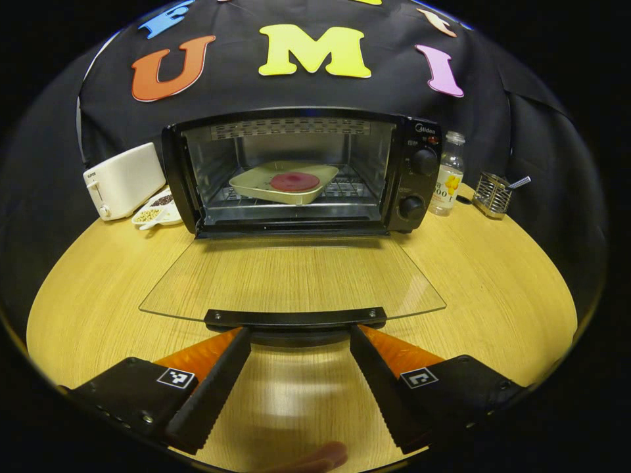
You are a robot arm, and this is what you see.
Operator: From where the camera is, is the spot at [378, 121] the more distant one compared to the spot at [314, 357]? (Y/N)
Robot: Y
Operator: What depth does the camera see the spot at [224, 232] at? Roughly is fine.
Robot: ~260mm
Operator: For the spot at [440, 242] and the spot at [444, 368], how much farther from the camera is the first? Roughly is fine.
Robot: ~229mm
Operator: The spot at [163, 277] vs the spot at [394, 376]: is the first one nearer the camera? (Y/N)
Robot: N
